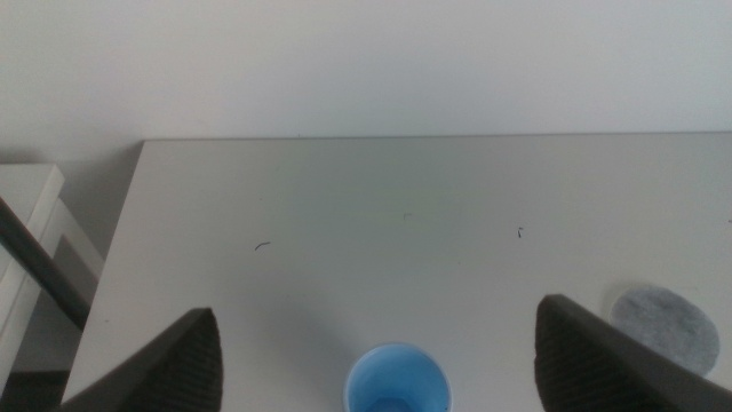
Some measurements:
To be level with the cup, the gripper must still advance 22.0 centimetres.
In its own frame, the gripper should go toward the cup by 2.1 centimetres right and 19.5 centimetres down.
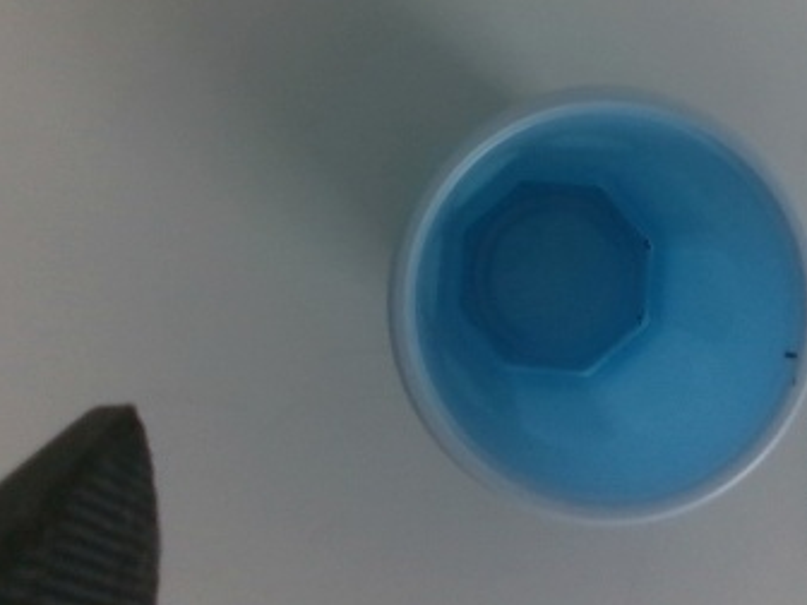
To be level with the bright blue cup, the gripper must still advance 13.1 centimetres.
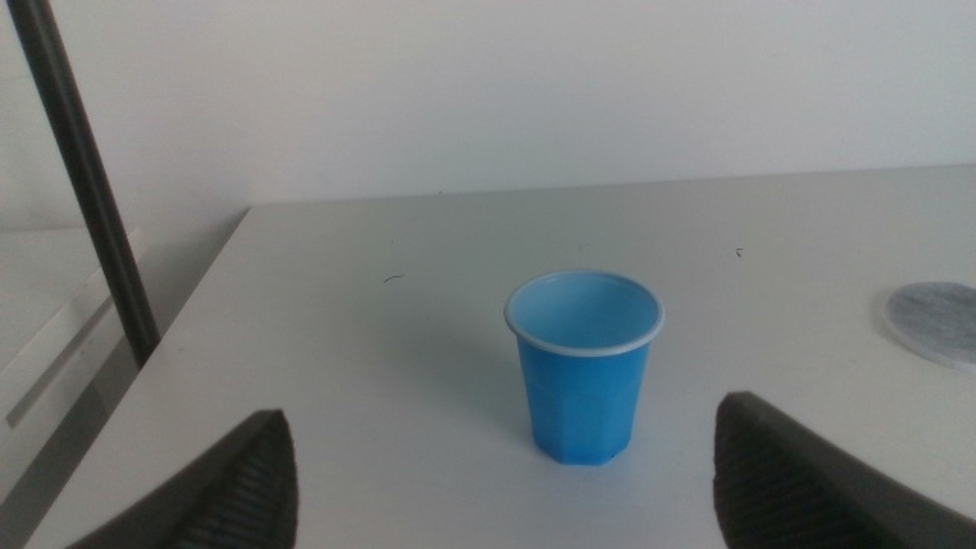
To be level with the cup, the gripper must still advance 16.5 centimetres.
